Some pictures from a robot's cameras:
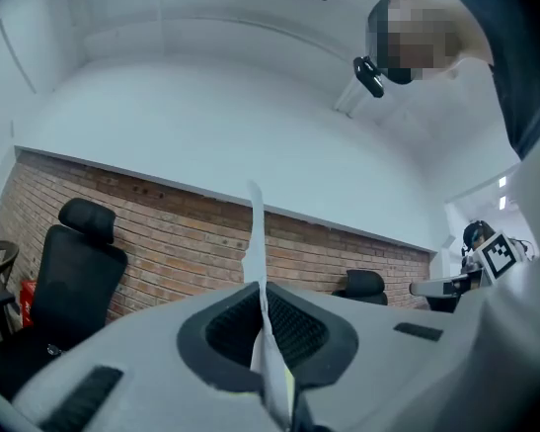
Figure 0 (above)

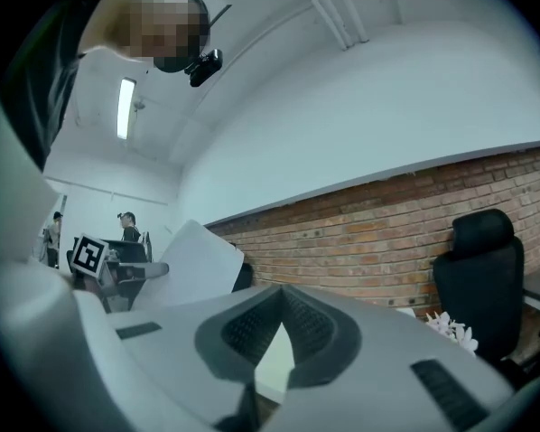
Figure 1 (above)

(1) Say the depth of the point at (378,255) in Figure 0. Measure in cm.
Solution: ~115.7 cm
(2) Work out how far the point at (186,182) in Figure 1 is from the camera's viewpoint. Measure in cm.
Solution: ~264.7 cm
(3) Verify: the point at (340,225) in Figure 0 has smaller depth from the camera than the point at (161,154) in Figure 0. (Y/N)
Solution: N
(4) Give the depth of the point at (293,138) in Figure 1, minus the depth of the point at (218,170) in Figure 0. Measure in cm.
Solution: 12.0 cm
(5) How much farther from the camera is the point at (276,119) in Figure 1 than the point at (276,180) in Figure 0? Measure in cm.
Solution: 18.6 cm
